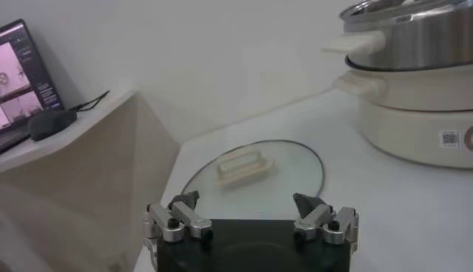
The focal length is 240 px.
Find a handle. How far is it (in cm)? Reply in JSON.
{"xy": [365, 43], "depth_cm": 28.9}
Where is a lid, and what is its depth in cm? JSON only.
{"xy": [247, 183], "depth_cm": 44.6}
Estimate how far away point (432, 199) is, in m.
0.296
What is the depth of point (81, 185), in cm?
81.5
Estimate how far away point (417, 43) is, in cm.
25.9
